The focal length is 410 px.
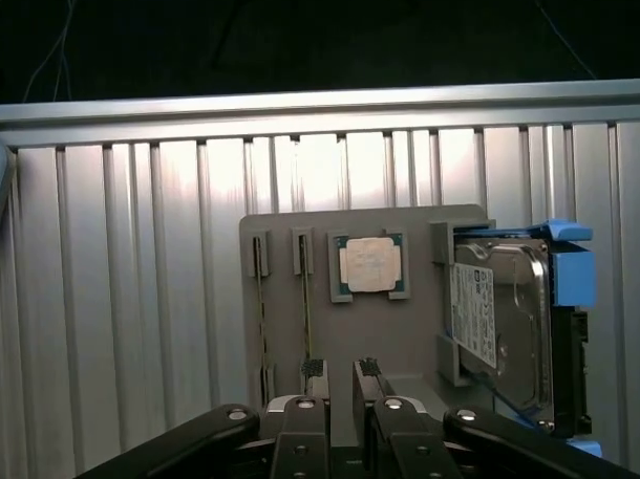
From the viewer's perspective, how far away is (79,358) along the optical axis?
0.34 m

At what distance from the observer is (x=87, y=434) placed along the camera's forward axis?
0.34m

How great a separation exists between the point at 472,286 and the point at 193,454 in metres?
0.24

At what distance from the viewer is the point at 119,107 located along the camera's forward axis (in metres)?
0.34

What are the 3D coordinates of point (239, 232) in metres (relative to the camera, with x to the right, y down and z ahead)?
(-0.067, -0.006, 0.344)

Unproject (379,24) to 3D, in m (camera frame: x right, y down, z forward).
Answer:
(0.163, -0.593, 1.136)

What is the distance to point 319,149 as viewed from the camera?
1.157 ft

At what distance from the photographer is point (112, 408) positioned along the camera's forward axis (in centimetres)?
34.5

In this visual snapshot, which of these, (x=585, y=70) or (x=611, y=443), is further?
(x=585, y=70)

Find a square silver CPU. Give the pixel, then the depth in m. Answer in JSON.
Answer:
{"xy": [369, 265], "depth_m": 0.332}

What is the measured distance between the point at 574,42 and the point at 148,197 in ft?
4.29

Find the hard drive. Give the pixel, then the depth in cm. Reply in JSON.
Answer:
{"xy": [504, 320], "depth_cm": 24.1}

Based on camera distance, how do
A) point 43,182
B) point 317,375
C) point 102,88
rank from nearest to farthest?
point 317,375 < point 43,182 < point 102,88

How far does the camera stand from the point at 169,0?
43.91 inches

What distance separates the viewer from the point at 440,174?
1.168 feet

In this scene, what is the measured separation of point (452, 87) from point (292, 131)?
143mm

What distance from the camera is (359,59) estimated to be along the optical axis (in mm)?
1128

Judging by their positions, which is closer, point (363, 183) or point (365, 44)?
point (363, 183)

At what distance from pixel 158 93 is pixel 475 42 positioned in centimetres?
88.8
